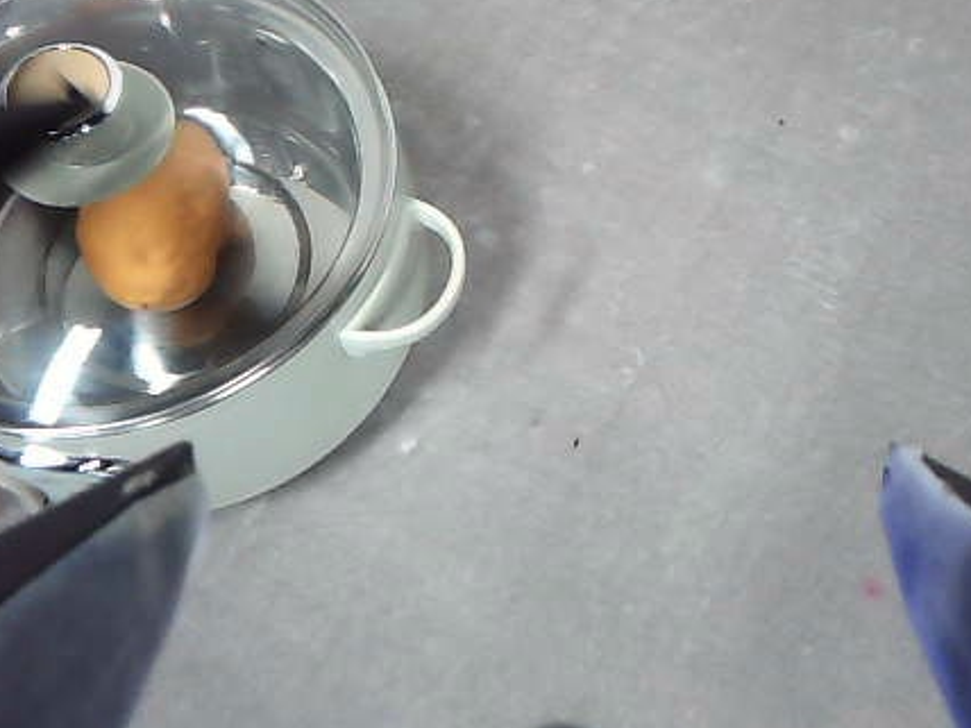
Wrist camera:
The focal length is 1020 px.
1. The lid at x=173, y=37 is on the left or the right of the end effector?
left
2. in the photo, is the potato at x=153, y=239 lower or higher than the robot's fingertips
higher
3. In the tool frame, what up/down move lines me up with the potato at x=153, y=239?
0.080m down
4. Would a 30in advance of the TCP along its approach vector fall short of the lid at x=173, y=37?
no
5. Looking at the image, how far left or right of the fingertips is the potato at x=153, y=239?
0.174m left
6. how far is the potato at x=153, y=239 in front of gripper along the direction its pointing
approx. 0.316m
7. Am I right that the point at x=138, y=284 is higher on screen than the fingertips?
yes
